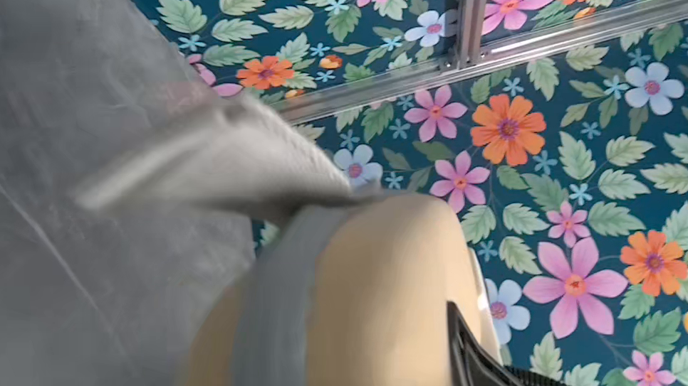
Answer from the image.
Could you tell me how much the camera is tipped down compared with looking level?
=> around 7°
